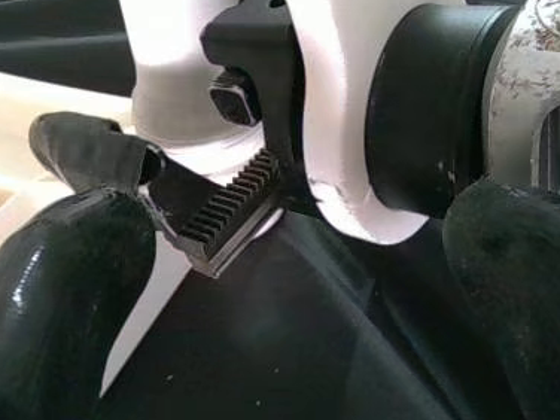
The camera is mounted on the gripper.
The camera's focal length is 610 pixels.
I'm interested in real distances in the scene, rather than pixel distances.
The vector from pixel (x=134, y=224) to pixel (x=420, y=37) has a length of 63 mm.
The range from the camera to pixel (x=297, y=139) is 122 mm.
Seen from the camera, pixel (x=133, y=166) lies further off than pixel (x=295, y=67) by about 21 mm.
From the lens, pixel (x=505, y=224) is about 85 mm away.
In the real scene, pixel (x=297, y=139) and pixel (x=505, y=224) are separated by 49 mm, point to point.
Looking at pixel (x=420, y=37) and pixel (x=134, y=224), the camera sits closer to pixel (x=134, y=224).
